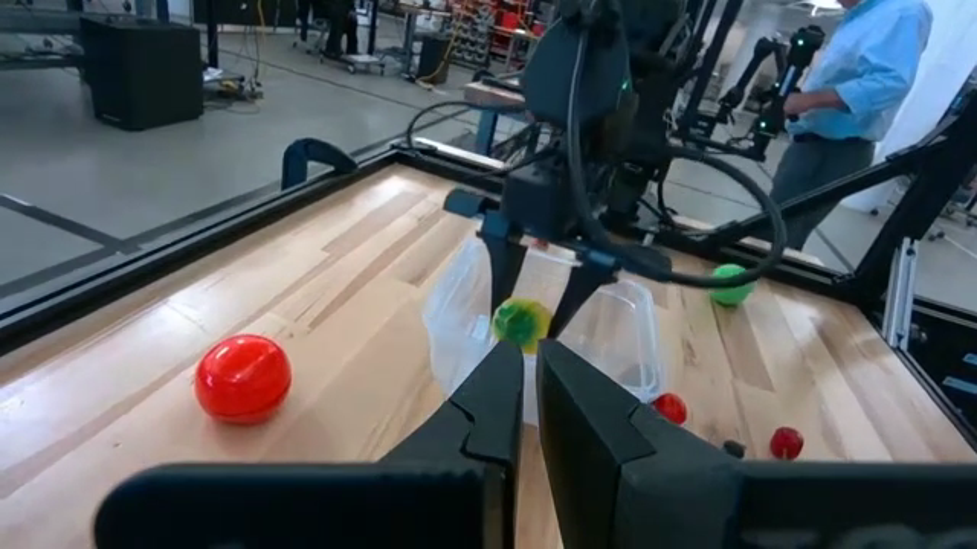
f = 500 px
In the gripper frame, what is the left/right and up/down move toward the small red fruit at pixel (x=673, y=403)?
Move 12.9 centimeters right and 16.4 centimeters down.
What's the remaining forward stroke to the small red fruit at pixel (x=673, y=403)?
The small red fruit at pixel (x=673, y=403): 22.8 centimeters.
